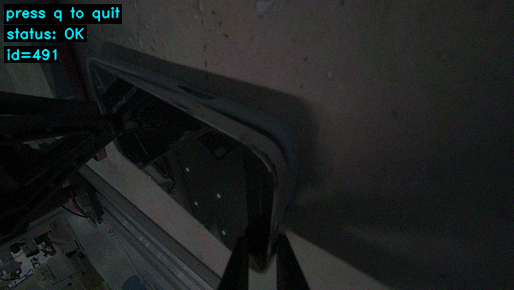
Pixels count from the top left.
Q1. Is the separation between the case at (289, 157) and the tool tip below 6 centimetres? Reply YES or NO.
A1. YES

